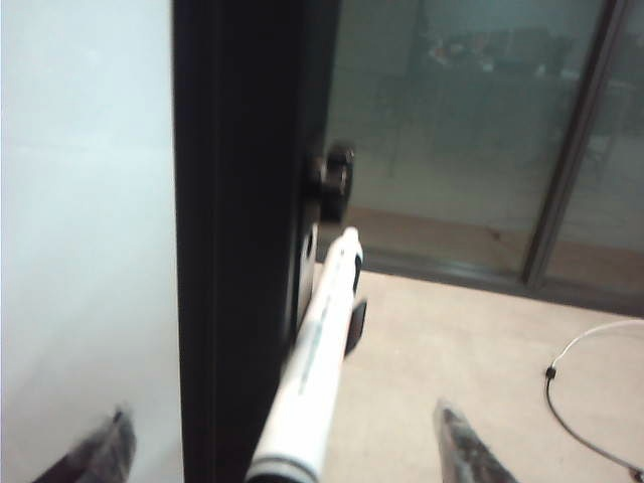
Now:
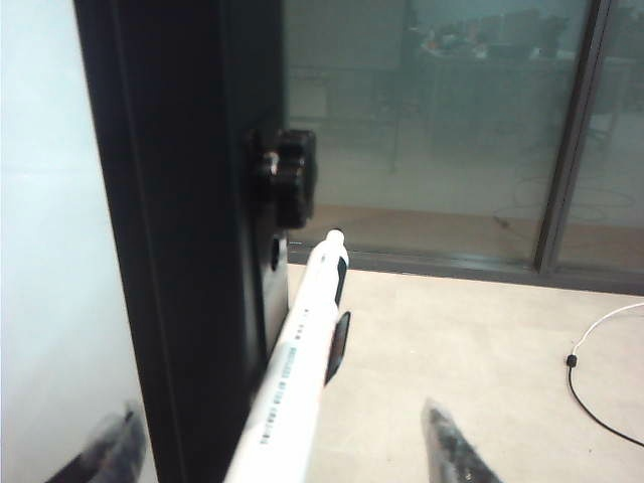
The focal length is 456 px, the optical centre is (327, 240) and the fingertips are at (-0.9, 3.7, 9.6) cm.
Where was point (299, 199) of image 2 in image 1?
[341, 202]
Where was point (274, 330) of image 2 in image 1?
[301, 311]
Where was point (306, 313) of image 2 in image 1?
[329, 298]
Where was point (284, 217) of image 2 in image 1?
[325, 215]
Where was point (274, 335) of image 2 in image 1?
[301, 315]
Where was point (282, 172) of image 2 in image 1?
[330, 180]
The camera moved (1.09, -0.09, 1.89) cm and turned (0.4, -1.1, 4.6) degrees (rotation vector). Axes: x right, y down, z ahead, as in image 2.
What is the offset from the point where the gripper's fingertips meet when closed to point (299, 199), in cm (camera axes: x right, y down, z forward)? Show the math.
In image 1: (341, 202)
Lens distortion: small
With the camera's turn undone = (341, 202) rotated by (-0.4, 1.1, -4.6) degrees = (347, 204)
Disparity in x = 347 - 299 = 48 px
Pixels from centre = 347 - 327 = 20 px
Depth = (focal length * move right - pixels from centre * move ahead) / disparity = (456 * 1.09 - 20 * 1.89) / 48 = (497.04 - 37.8) / 48 = 459.24 / 48 = 9.6 cm
Right of the camera = (x - centre x) * depth / focal length = (299 - 327) * 9.6 / 456 = -0.6 cm
Down from the camera = (y - centre y) * depth / focal length = (199 - 240) * 9.6 / 456 = -0.9 cm
Offset = (right, down, depth) - fingertips = (-0.6, -0.9, 9.6) - (-0.9, 3.7, 9.6) = (0.3, -4.6, 0.0) cm
Between the fingers? no
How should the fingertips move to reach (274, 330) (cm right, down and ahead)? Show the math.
In image 1: (301, 311)
Lens distortion: small
With the camera's turn undone = (301, 311) rotated by (-0.4, 1.1, -4.6) degrees = (316, 316)
Disparity in x = 316 - 274 = 42 px
Pixels from centre = 316 - 327 = -11 px
Depth = (focal length * move right - pixels from centre * move ahead) / disparity = (456 * 1.09 - (-11) * 1.89) / 42 = (497.04 - (-20.79)) / 42 = 517.83 / 42 = 12.3 cm
Right of the camera = (x - centre x) * depth / focal length = (274 - 327) * 12.3 / 456 = -1.4 cm
Down from the camera = (y - centre y) * depth / focal length = (330 - 240) * 12.3 / 456 = 2.4 cm
Offset = (right, down, depth) - fingertips = (-1.4, 2.4, 12.3) - (-0.9, 3.7, 9.6) = (-0.5, -1.3, 2.7) cm
Between the fingers? no
